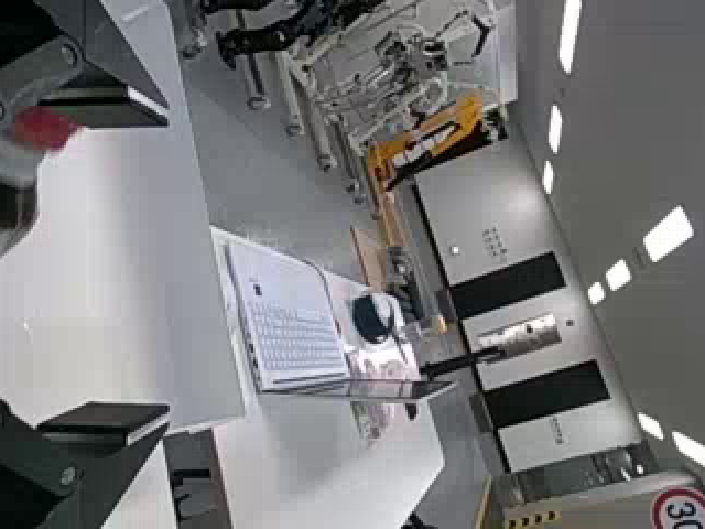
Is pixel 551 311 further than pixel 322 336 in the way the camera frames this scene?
Yes

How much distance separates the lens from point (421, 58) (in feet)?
11.76

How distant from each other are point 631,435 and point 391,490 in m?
9.43

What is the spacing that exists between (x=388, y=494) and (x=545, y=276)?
29.595 feet

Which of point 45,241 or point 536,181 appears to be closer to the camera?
point 45,241

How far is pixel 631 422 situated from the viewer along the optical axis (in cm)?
855.7

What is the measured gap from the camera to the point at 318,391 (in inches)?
30.87

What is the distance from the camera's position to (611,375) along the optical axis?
875.1 centimetres

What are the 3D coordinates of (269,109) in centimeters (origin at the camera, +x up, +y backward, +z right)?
(114.3, -355.2, -60.1)

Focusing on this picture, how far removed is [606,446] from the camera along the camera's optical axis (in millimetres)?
8653

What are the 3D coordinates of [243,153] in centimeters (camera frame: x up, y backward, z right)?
(65.3, -284.2, -63.3)

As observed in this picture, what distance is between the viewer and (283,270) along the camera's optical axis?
0.94 m

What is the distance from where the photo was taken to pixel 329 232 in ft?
12.30

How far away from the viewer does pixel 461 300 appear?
9.71 metres

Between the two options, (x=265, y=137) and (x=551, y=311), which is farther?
(x=551, y=311)

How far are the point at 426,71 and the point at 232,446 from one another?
11.849ft

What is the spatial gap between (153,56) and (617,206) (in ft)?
20.07
